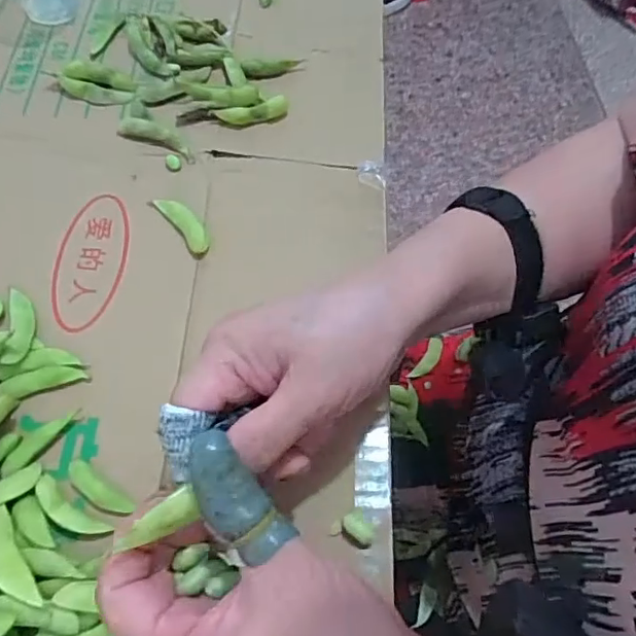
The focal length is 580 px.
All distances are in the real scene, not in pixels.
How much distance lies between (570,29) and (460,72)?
33.5cm

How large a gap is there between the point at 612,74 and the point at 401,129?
21.91 inches

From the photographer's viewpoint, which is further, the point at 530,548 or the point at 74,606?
the point at 530,548

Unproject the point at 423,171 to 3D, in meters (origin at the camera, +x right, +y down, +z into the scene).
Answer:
(0.235, -0.326, 1.297)

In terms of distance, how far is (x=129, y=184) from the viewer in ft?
1.251

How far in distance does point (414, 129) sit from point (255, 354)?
1217 mm

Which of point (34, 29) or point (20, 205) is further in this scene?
point (34, 29)

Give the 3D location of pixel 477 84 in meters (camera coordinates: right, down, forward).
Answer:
(0.386, -0.565, 1.415)

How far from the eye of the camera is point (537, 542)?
354 mm

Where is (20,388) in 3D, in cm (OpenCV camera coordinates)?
(-15.8, 3.7, 30.8)

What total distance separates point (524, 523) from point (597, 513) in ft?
0.298

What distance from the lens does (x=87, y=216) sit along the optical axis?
36.9 cm

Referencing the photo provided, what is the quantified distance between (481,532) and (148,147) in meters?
0.357

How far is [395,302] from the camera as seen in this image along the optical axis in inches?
9.91

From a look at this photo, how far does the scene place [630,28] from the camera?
4.945ft

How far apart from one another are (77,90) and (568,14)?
1.509 metres

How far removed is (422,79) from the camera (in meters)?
1.424

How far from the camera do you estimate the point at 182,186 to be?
0.380m

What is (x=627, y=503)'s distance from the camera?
0.880 ft

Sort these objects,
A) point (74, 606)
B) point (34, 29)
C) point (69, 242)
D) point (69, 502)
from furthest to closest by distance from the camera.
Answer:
point (34, 29) → point (69, 242) → point (69, 502) → point (74, 606)

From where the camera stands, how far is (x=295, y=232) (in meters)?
0.377

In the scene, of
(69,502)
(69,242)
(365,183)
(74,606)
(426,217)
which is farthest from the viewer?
(426,217)

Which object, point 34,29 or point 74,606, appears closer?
point 74,606
